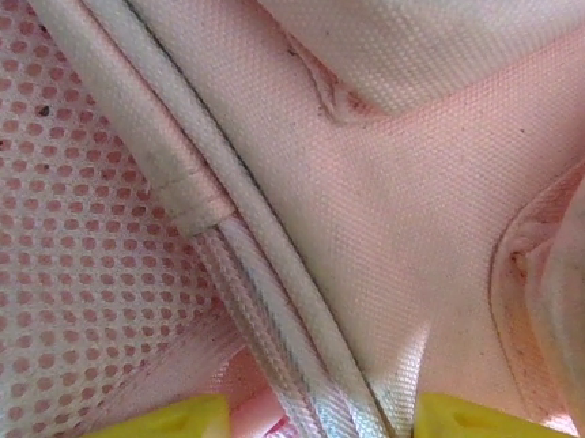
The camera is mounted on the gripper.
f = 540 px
Depth reading at the spot at pixel [441, 342] (inches)?
Roughly 3.7 in.
How do the spot at pixel [166, 10] and the spot at pixel [554, 208] compare, which is closer to the camera?
The spot at pixel [166, 10].
In this picture, how far from the camera is the spot at pixel [173, 419] (inches)?
Roughly 3.2 in.
Estimate the distance between the camera and the spot at pixel [161, 418]. Report lengths in inches.
Roughly 3.2 in.
How far is the spot at pixel [486, 363] away from the spot at pixel [441, 342] (inches)?
Roughly 0.5 in.
camera to the spot at pixel [486, 363] distance pls
Report lengths in inches.
Roughly 3.9 in.
